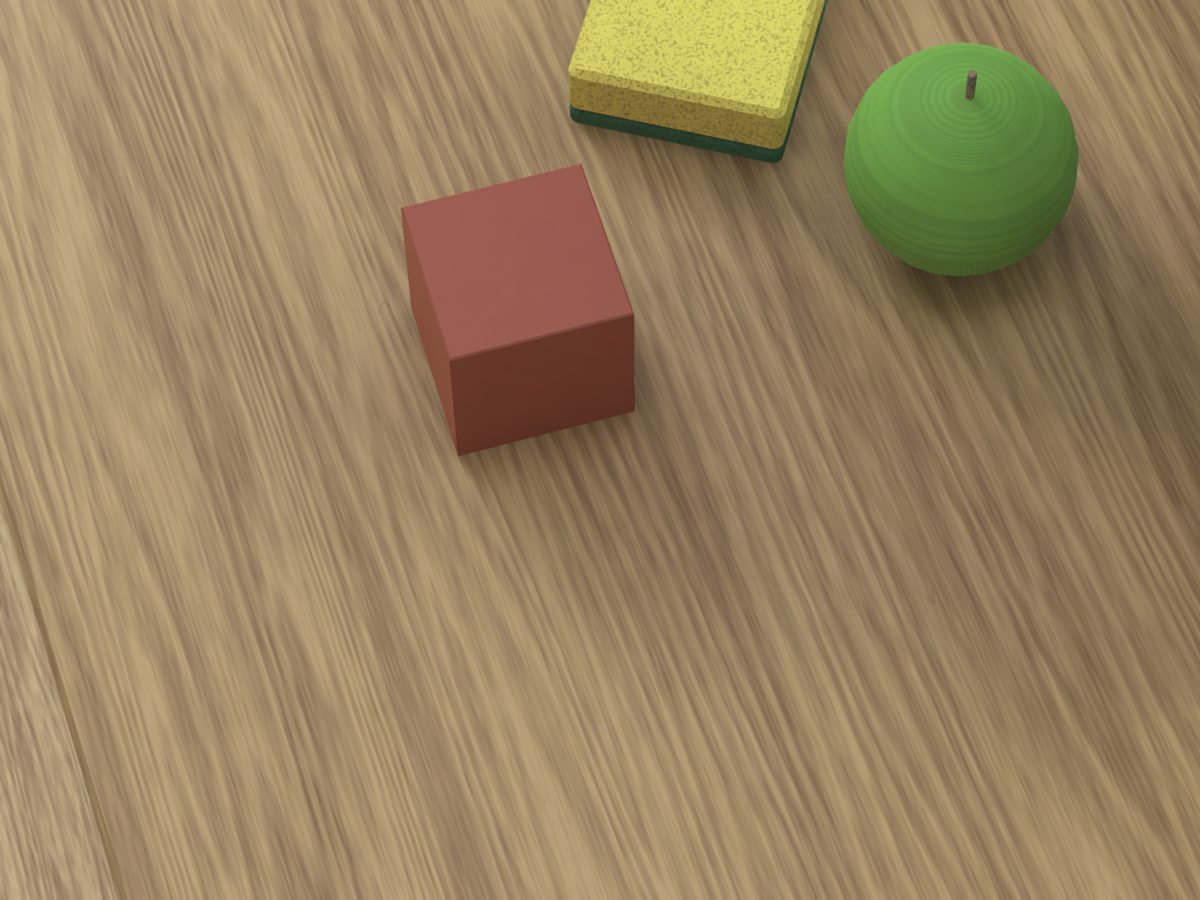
- What's the depth to the cube seen at column 520, row 309 (centimeters)? Reply in plain English.
- 91.1 cm.
- Camera-to-spot at pixel column 635, row 587 range (centimeters)? Reply in plain English.
- Roughly 92.6 cm.
- How far does the spot at pixel column 747, row 145 lie from the point of view of this shot (centimeters)? Reply in plain English.
- 99.0 cm.
- How far into the scene is the spot at pixel column 1015, row 242, counting from the camera (centimeters)? Reply in plain English.
- Somewhere near 94.1 cm.
- If I'm looking through this camera, how far away is the spot at pixel column 675, row 198 (centimeters)? Reply in plain English.
- Estimated at 98.8 cm.
- In this picture, how far from the camera is the spot at pixel column 1053, row 135 (centimeters)? Reply in plain English.
- It's 93.7 cm away.
- Between the spot at pixel column 589, row 122 and the spot at pixel column 1053, row 135, what's the distance (centimeters)? Reply in plain English.
- The distance is about 14.0 cm.
- What depth would a depth sensor at the camera report for the spot at pixel column 589, row 122 (centimeters)? Reply in plain English.
- About 99.9 cm.
